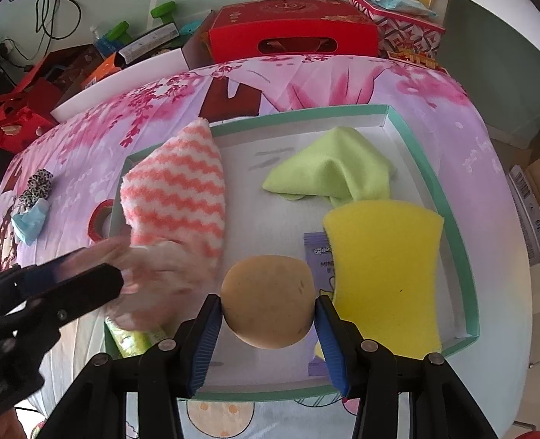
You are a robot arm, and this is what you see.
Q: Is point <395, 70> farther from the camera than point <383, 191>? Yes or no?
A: Yes.
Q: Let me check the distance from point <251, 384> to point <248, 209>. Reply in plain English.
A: Straight line: 14 centimetres.
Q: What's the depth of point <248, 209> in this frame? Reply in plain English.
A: Around 20 centimetres.
